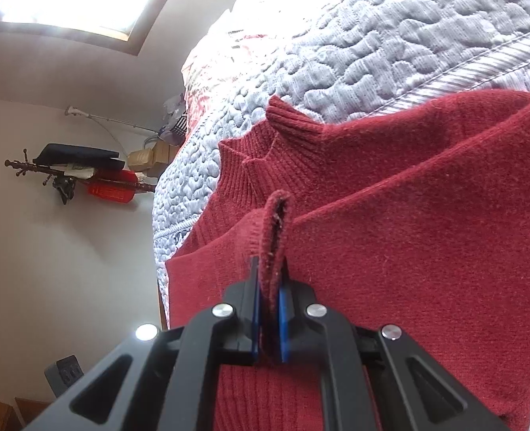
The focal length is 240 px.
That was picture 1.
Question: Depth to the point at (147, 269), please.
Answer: about 214.6 centimetres

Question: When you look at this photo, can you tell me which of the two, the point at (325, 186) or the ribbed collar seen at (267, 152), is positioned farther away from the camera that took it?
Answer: the ribbed collar seen at (267, 152)

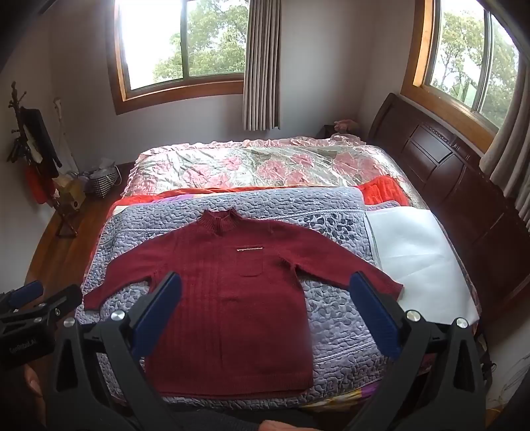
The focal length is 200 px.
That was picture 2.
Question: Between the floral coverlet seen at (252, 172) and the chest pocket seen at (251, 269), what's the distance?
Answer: about 82.3 centimetres

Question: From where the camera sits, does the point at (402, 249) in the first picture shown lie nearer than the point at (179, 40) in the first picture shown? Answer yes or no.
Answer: yes

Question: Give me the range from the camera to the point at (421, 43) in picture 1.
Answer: about 9.9 centimetres

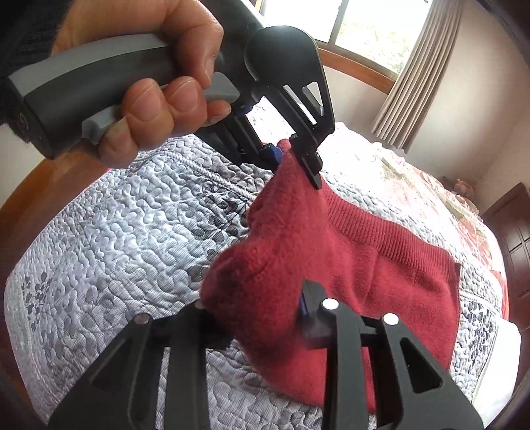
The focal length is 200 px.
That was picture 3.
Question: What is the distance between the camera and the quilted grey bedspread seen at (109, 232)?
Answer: about 25.3 centimetres

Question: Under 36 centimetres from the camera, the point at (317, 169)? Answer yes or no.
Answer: yes

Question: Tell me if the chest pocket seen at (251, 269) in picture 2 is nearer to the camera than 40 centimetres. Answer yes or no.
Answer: no

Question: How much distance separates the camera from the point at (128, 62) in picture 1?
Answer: about 146.3 centimetres

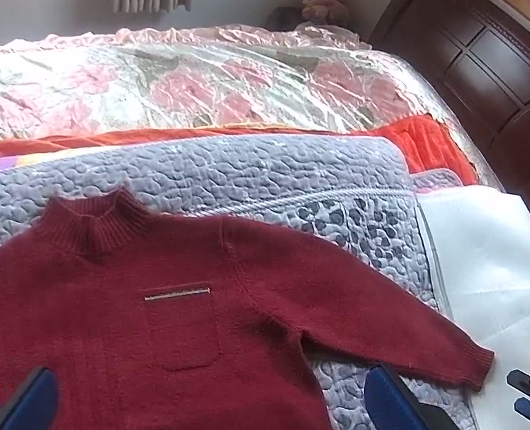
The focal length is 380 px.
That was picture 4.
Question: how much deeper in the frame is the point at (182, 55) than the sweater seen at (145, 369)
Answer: about 77.3 centimetres

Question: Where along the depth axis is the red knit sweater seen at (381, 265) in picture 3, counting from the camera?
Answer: about 27.6 centimetres

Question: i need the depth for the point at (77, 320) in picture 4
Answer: about 41.8 centimetres

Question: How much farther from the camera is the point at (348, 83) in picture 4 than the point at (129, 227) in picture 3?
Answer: 96.5 centimetres

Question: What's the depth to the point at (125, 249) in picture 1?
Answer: about 200.8 centimetres

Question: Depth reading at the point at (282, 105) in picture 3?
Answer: about 13.1 centimetres

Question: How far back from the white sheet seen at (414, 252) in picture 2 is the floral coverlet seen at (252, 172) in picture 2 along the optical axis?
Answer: about 67.8 centimetres

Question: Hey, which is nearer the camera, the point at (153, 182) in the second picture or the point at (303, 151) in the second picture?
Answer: the point at (153, 182) in the second picture

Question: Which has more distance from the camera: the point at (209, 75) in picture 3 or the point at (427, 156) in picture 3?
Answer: the point at (427, 156) in picture 3

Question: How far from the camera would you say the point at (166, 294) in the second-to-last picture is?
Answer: about 22.1 centimetres

